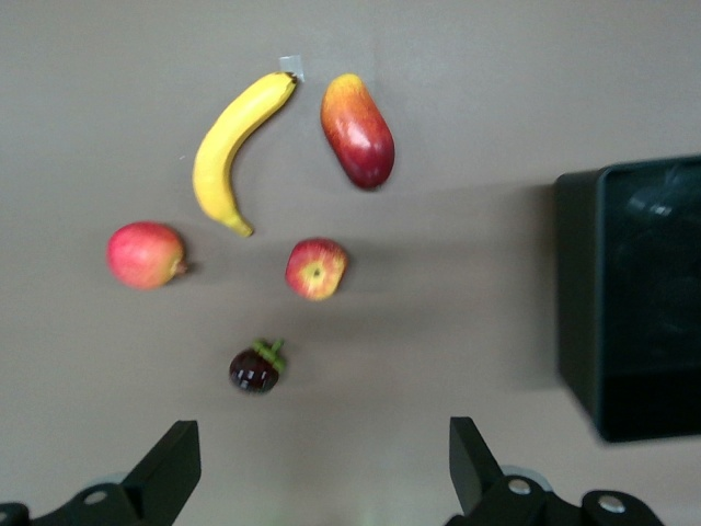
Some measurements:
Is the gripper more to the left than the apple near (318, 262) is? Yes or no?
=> No
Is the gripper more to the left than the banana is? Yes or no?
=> No
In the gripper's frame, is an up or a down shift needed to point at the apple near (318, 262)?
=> To aim directly at the apple near (318, 262), the end effector must shift, in its own frame, up.
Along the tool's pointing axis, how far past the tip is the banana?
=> The along-axis distance from the fingertips to the banana works out to 30.5 centimeters.
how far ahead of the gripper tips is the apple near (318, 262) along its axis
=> The gripper's remaining advance to be level with the apple near (318, 262) is 30.7 centimeters.
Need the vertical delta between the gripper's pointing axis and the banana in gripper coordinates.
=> In the wrist view, the vertical jog that puts the tool tip in line with the banana is 21.9 centimeters up.
